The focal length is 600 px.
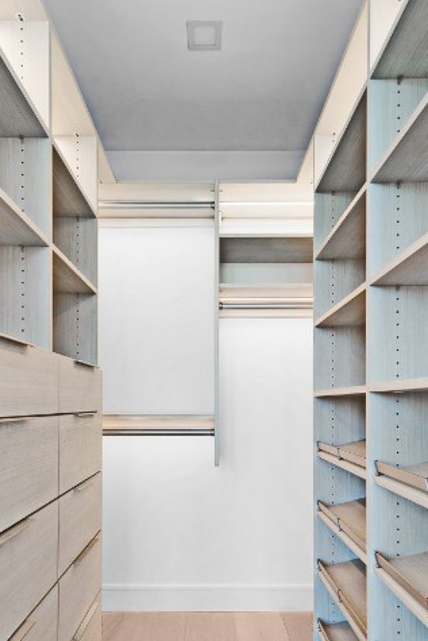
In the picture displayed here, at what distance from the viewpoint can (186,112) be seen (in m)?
3.02

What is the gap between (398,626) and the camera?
1.52 meters

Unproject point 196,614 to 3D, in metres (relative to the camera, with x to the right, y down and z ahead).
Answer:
(-0.09, 1.50, 2.92)

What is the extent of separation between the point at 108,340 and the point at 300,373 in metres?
1.03

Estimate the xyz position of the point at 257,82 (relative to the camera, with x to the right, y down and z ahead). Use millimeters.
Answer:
(185, -1020, 2766)

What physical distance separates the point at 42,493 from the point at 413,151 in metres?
1.23

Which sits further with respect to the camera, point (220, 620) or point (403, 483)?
point (220, 620)

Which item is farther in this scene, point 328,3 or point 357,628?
point 328,3

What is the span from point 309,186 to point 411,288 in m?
1.45

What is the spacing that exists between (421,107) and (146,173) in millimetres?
2310

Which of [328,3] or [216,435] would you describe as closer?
[328,3]

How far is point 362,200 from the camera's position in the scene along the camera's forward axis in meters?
1.83

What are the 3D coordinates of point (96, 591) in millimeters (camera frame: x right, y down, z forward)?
(-439, 1012, 2132)

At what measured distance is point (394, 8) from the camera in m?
1.75

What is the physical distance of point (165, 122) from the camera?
311 cm

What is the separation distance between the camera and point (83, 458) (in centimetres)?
198

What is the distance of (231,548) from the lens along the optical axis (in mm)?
3063

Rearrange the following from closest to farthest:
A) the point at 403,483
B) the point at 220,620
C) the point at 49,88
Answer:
the point at 403,483 < the point at 49,88 < the point at 220,620

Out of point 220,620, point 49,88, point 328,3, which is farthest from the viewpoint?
point 220,620

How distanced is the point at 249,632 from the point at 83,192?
6.84ft

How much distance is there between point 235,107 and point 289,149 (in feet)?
1.79

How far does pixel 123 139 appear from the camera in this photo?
10.8ft

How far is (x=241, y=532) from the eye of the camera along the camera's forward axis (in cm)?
308
